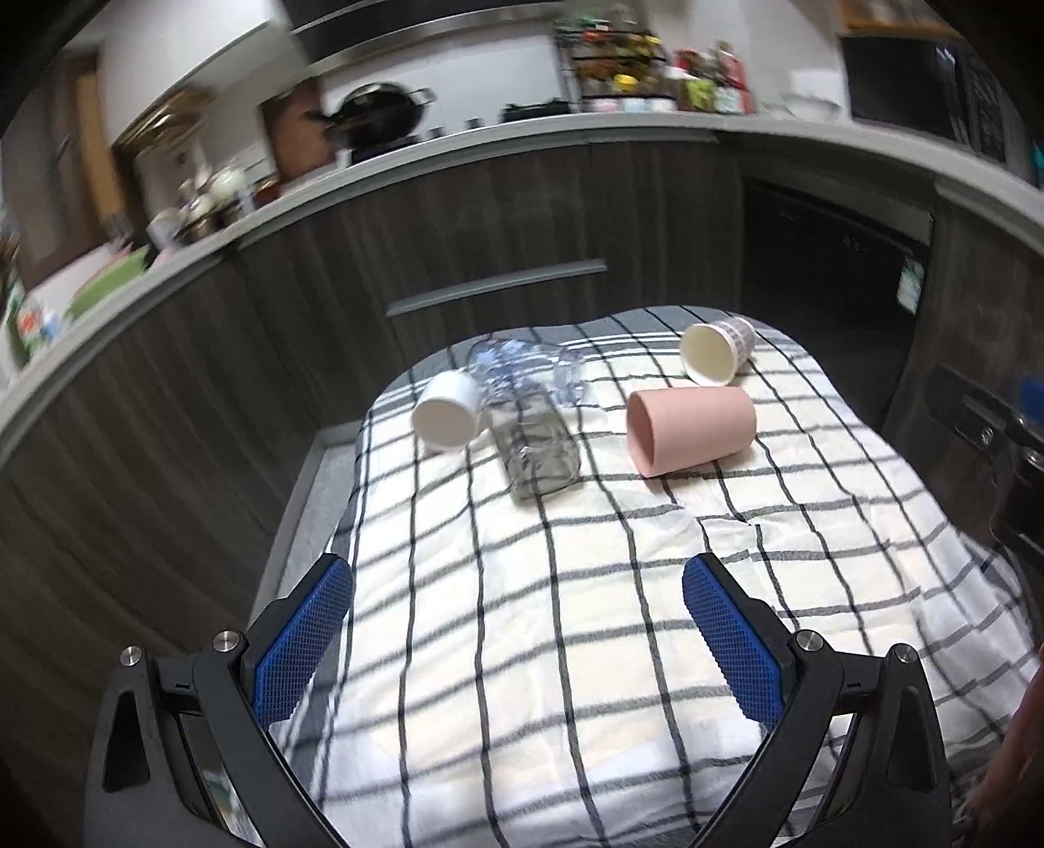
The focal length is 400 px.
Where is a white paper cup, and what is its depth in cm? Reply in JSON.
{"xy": [447, 413], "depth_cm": 39.3}
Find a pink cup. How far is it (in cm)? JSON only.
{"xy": [676, 428], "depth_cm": 30.6}
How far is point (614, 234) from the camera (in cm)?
92.5
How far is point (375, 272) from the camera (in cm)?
94.6
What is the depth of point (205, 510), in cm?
67.6
